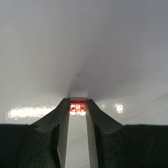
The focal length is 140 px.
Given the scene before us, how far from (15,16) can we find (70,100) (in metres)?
0.09

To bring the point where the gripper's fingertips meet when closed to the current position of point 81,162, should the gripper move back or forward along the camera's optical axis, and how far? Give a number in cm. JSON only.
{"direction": "forward", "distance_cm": 4.5}

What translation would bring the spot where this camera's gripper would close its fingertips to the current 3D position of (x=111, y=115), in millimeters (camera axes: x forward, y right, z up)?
(12, 41, -18)

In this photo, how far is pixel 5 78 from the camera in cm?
14.0

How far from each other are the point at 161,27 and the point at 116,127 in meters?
0.10

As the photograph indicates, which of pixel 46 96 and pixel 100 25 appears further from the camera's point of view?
pixel 46 96

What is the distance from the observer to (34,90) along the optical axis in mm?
146

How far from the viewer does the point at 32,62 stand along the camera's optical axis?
0.13 meters

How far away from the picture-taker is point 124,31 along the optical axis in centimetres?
12.2

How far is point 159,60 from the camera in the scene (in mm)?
134

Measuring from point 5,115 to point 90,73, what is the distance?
0.368 ft

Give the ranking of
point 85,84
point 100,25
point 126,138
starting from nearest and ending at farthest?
point 126,138
point 100,25
point 85,84

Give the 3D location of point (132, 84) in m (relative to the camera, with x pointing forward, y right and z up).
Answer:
(0.144, 0.050, 0.000)

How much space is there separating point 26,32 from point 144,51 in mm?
110

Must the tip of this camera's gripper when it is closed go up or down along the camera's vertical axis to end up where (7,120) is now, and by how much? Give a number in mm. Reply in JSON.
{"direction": "down", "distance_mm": 25}

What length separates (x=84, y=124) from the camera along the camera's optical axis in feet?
0.54

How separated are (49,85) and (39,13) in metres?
0.07

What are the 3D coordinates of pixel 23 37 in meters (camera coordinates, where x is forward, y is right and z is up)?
(0.123, -0.055, 0.043)

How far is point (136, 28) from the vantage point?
0.12 meters

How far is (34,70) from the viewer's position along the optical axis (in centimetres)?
13.7

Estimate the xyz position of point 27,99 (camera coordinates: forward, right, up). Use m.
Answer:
(0.150, -0.062, -0.017)

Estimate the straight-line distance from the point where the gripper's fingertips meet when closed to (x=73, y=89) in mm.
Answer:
14

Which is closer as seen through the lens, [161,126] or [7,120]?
[161,126]

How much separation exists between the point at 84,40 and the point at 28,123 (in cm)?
11.7

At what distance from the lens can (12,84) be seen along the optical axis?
0.468 feet

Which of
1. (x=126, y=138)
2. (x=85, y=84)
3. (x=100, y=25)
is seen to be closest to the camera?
(x=126, y=138)
